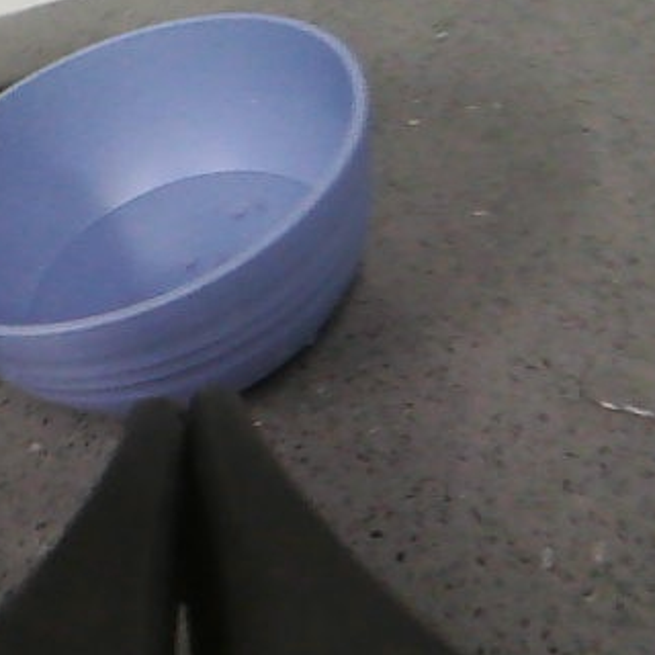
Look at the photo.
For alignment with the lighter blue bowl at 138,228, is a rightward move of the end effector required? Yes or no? no
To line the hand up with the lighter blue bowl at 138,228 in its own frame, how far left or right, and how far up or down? 0.017m to the left / 0.066m down.
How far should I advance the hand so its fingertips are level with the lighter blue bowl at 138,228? About 0.234m.
